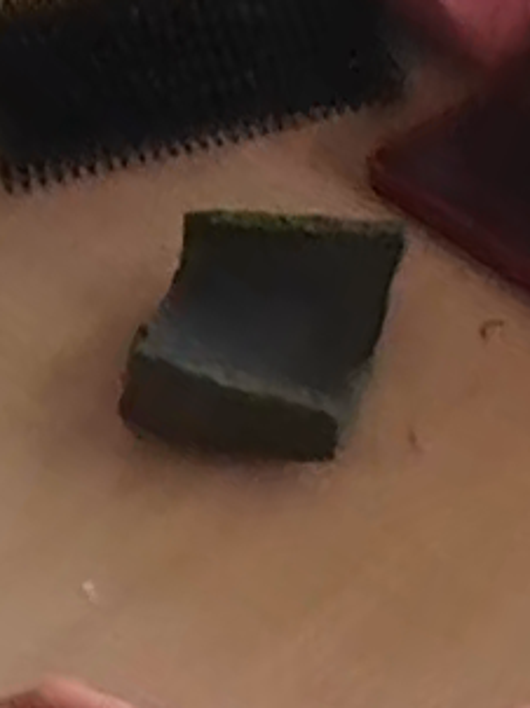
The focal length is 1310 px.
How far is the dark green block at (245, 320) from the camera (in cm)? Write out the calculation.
Edge pixels: (135, 335), (381, 335)
True size ≈ 7.7 cm
Size in pixels = 381 − 135 = 246 px
Distance from the camera = focal length × true size ÷ size in pixels = 1310 × 7.7 ÷ 246 = 41.0 cm
